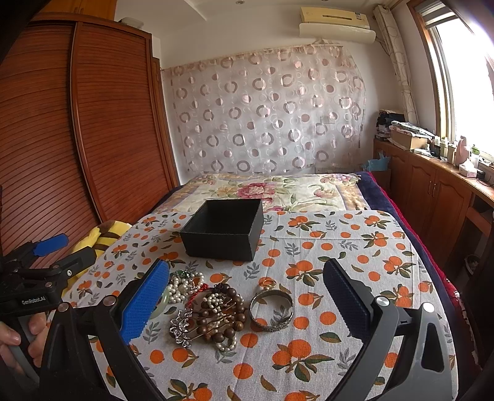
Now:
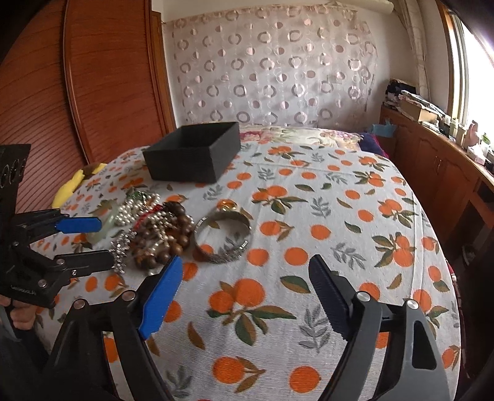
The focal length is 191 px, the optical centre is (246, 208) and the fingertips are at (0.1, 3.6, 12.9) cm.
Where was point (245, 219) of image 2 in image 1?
[286, 295]
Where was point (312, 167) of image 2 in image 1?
[328, 237]
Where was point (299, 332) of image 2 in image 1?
[337, 368]
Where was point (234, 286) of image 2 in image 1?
[288, 345]
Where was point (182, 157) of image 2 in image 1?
[221, 241]
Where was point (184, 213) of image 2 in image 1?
[235, 294]
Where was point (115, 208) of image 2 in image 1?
[166, 289]
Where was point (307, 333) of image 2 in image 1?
[343, 367]
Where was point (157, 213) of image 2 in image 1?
[210, 294]
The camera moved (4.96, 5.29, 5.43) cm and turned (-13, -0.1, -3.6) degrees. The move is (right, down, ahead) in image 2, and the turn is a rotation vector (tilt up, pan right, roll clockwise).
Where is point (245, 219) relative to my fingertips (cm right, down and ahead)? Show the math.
Match in image 1: (286, 295)
Lens distortion: too large to triangulate
Estimated depth ≈ 20.0 cm
Right of the camera = (x - centre x) × depth / focal length = (245 - 246) × 20.0 / 191 = -0.1 cm
Down from the camera = (y - centre y) × depth / focal length = (219 - 208) × 20.0 / 191 = 1.2 cm
Offset = (right, down, depth) - fingertips = (-0.1, 1.2, 20.0) - (0.1, 3.6, 12.9) = (-0.2, -2.4, 7.1) cm
Between the fingers? no
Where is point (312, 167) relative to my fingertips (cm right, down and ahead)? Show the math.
Match in image 1: (328, 237)
Lens distortion: too large to triangulate
Estimated depth ≈ 28.2 cm
Right of the camera ≈ 10.4 cm
Down from the camera ≈ -6.4 cm
Offset = (right, down, depth) - fingertips = (10.4, -6.4, 28.2) - (0.1, 3.6, 12.9) = (10.3, -10.0, 15.3) cm
Between the fingers? no
